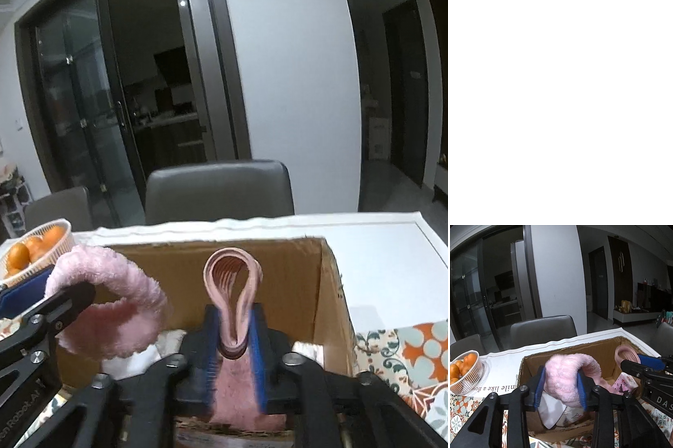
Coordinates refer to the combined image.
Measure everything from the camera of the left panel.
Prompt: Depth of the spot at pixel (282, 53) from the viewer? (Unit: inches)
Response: 38.3

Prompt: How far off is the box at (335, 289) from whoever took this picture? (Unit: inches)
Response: 5.7

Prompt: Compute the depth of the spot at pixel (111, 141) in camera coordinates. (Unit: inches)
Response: 59.1

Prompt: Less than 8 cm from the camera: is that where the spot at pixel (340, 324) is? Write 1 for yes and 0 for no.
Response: 0

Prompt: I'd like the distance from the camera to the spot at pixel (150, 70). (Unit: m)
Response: 2.904

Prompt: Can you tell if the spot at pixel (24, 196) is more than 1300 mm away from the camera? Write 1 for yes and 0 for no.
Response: 1

